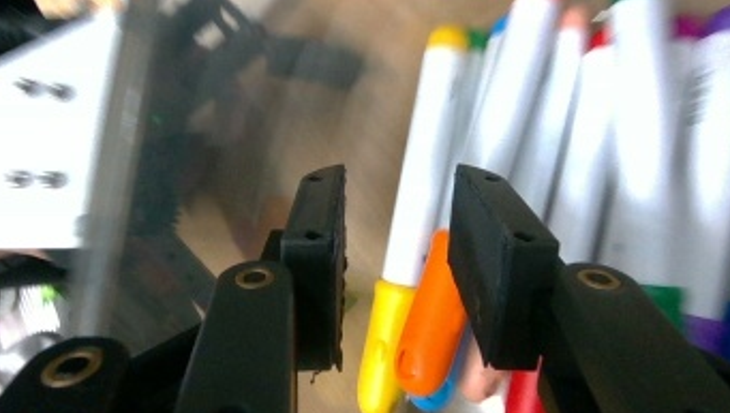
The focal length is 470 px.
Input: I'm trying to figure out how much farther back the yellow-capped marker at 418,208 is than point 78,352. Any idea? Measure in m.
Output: 0.098 m.
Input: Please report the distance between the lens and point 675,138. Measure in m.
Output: 0.137 m.
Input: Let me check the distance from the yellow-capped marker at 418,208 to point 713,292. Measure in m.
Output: 0.085 m.
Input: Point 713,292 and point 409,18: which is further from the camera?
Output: Point 409,18.
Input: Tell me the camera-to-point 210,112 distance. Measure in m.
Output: 0.186 m.
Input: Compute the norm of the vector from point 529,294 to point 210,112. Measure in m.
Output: 0.150 m.
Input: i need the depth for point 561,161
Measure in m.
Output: 0.154 m.
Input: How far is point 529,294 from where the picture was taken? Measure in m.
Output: 0.077 m.
